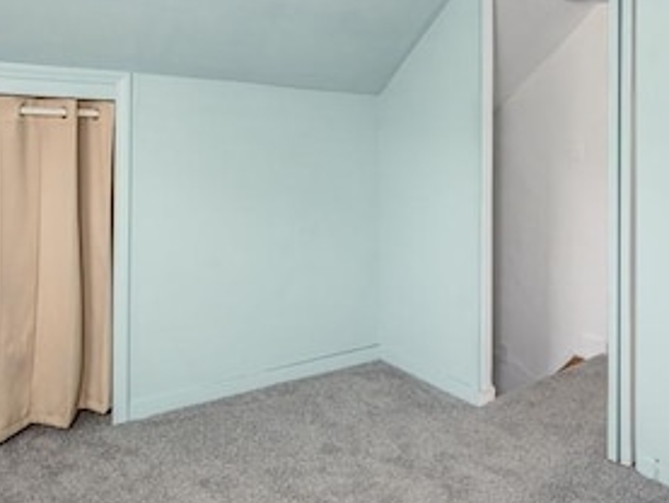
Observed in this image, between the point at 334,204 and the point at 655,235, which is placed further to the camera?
the point at 334,204

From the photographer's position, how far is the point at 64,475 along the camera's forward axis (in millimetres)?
2401

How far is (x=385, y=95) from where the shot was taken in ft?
10.3

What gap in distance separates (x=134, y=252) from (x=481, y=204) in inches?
57.9

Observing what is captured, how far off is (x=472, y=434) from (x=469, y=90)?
1438 mm

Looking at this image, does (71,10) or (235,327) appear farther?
(235,327)

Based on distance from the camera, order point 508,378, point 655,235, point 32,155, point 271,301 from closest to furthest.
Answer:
point 655,235, point 32,155, point 271,301, point 508,378

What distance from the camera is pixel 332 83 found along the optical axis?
2.97 meters

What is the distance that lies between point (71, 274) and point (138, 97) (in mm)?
749

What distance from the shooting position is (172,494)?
2237 mm

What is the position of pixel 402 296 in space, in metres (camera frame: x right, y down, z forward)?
(0.37, 0.21, 3.18)

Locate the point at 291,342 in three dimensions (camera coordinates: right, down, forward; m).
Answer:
(-0.18, 0.41, 3.13)

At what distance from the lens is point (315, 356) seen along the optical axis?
3204mm

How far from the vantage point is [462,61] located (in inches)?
103

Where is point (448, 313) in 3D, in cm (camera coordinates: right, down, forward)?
(55, 27, 288)

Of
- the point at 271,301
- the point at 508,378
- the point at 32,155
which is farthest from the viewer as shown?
the point at 508,378

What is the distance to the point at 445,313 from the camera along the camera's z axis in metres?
2.90

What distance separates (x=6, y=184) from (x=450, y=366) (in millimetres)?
1972

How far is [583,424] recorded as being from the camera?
249cm

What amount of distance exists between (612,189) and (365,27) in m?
1.30

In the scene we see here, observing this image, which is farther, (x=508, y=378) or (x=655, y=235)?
(x=508, y=378)

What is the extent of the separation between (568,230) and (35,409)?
8.85ft

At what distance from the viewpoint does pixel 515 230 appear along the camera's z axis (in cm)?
368
